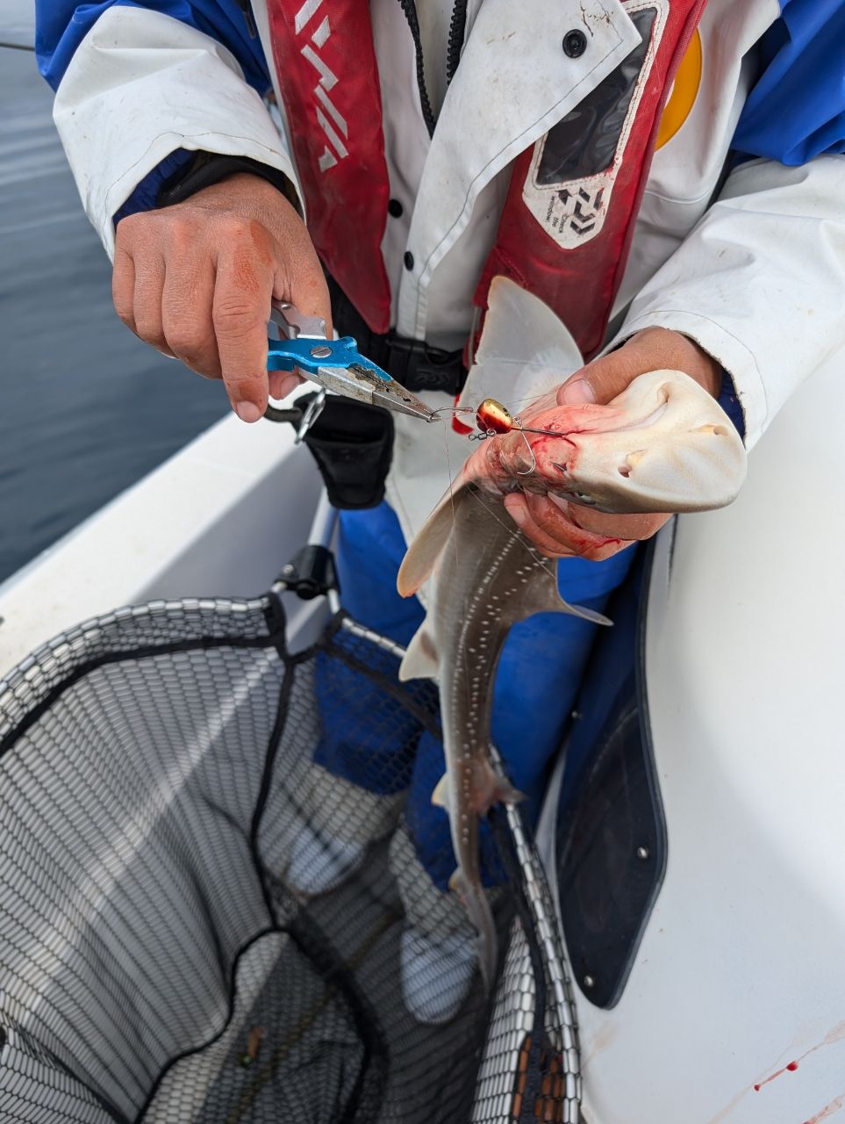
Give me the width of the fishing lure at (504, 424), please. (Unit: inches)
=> Looks like 0.6 inches.
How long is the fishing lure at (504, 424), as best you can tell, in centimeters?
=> Looks like 4.9 centimeters.
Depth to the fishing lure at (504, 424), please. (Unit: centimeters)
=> Depth: 52.8 centimeters.
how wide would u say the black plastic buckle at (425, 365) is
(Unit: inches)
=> Approximately 1.5 inches.
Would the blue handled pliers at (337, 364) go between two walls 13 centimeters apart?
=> Yes
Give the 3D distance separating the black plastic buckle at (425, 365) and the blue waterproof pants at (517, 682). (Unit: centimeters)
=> That's roughly 29.6 centimeters.
